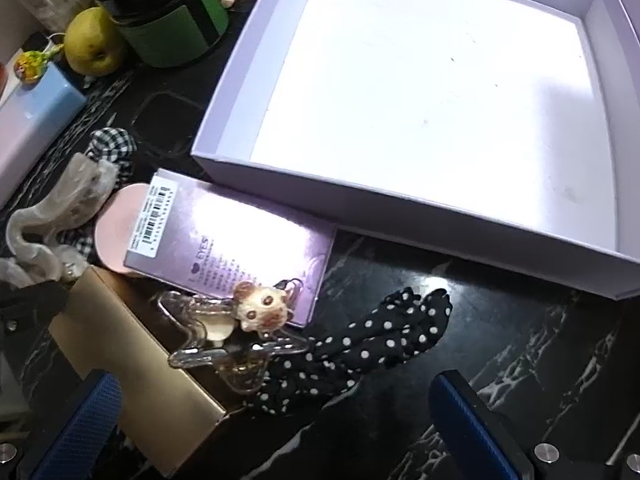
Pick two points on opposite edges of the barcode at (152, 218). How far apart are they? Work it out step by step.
True size ≈ 3.8 cm
Opposite edges: (141, 254), (165, 178)
Apparent size = sqrt((165 - 141)^2 + (254 - 178)^2) = 80 px
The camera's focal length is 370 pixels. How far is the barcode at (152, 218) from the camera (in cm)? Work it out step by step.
Distance = focal length * true size / apparent size = 370 * 3.8 / 80 = 17.6 cm
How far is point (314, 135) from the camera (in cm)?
19.1
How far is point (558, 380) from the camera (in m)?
0.147
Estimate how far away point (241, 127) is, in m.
0.178
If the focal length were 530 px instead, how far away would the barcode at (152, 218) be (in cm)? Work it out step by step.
Distance = focal length * true size / apparent size = 530 * 3.8 / 80 = 25.2 cm
